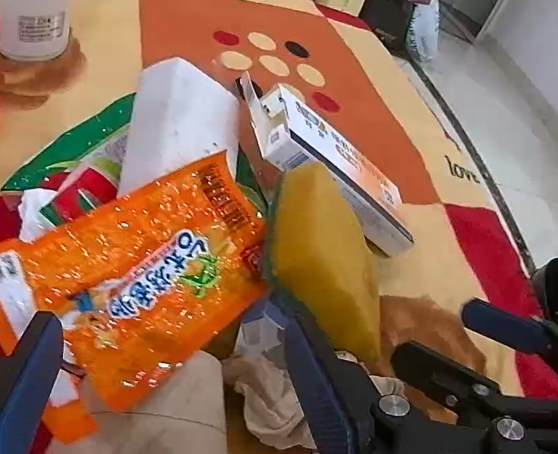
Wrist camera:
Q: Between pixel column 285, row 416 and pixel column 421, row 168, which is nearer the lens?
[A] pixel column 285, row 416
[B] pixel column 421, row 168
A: A
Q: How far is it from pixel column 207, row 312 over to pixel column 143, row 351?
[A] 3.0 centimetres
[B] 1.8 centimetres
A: A
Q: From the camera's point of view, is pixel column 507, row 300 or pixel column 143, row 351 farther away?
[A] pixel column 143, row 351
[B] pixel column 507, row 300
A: B
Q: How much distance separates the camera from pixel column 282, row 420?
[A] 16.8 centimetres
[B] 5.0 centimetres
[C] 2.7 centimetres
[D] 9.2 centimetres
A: A
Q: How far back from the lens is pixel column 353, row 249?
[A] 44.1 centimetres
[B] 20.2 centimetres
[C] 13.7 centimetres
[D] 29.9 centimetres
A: B
